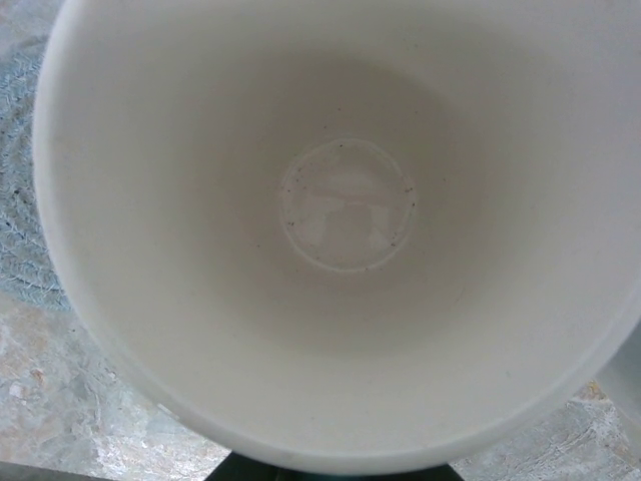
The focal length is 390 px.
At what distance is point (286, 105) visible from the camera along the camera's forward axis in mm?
108

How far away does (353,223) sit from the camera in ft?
0.494

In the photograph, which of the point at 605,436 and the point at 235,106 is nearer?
the point at 235,106

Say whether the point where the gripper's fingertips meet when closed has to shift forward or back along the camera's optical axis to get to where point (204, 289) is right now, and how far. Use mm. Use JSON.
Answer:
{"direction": "back", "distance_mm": 20}

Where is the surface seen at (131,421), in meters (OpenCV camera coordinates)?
(-0.084, 0.079, 0.169)

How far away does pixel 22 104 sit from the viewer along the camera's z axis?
155 mm

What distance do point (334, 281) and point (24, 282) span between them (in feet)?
0.427

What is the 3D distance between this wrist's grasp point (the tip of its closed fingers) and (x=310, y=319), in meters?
0.017

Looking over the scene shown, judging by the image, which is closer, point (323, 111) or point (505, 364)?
point (505, 364)

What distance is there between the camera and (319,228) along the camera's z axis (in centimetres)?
15.0

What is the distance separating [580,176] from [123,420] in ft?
0.620

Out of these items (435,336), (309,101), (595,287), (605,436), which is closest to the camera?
(595,287)

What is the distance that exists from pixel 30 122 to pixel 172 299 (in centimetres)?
14.1

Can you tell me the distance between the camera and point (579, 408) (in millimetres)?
161

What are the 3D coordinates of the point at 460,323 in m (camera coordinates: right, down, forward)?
(0.027, 0.017, 0.079)

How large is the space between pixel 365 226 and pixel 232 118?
0.073m

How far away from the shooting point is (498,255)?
8.6 centimetres

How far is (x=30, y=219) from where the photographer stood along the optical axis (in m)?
0.158

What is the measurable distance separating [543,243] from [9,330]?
0.205 m

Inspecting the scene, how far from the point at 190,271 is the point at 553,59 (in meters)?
0.074

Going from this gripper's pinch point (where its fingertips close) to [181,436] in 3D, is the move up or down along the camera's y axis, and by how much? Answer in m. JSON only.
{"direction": "down", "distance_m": 0.050}

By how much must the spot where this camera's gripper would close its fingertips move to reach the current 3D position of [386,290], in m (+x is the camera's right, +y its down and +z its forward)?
(0.017, -0.019, 0.028)

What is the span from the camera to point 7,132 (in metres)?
0.156

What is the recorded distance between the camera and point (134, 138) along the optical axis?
65mm

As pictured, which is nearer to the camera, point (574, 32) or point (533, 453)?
point (574, 32)

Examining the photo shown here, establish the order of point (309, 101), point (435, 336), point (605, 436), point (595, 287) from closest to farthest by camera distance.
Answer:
point (595, 287) < point (435, 336) < point (309, 101) < point (605, 436)

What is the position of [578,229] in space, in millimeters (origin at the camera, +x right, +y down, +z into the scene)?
(43, -2, 65)
